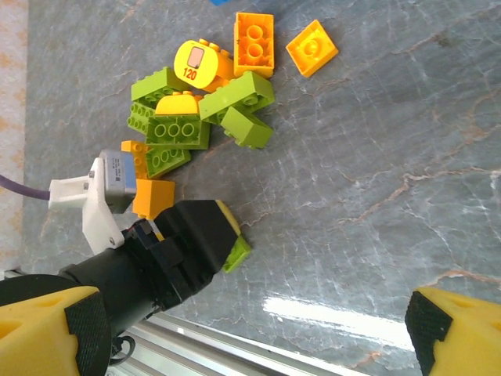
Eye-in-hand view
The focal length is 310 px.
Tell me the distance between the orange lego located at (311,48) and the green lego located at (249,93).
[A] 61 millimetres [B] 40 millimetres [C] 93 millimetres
[A]

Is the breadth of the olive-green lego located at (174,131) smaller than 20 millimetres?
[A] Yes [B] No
[B]

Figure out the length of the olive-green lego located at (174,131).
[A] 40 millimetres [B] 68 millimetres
[B]

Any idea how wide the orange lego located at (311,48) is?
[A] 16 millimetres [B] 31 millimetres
[B]

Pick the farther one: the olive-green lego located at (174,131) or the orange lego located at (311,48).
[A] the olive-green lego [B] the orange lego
[A]

